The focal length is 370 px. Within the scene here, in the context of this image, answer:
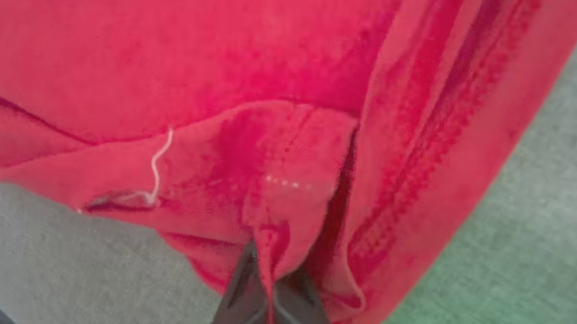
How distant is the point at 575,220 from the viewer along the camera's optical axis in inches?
3.59

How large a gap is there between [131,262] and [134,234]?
0.010m

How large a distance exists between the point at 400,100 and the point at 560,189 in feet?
0.145

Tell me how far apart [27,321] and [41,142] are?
0.077 meters

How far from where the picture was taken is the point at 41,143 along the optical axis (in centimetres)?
11.7

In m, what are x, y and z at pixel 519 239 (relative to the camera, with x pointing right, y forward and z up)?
(0.056, 0.093, -0.019)

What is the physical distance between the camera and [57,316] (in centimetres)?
13.1

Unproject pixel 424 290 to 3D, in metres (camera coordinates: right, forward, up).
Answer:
(0.036, 0.098, -0.034)

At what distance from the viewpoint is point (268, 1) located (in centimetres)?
10.5

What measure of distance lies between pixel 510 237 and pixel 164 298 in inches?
4.00

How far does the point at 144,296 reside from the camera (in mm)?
119

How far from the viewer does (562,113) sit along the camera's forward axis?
9.2cm

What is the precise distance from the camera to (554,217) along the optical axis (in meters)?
0.092

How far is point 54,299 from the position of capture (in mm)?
131

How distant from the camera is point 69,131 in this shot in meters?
0.116

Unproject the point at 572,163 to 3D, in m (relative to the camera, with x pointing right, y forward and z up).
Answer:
(0.067, 0.091, 0.000)

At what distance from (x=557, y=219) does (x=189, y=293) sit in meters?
0.103
